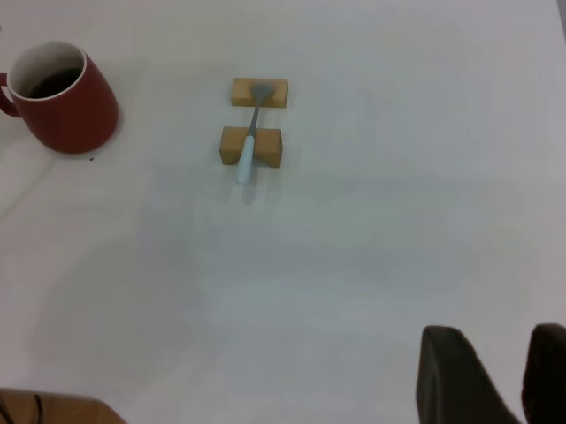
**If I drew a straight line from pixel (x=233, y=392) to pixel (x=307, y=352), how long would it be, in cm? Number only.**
7.3

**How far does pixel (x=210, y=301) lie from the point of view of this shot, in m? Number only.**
0.501

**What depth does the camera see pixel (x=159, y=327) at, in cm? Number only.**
49.1

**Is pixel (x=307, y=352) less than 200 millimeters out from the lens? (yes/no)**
No

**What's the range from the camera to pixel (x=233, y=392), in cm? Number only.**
46.1

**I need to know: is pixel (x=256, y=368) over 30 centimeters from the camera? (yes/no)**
Yes

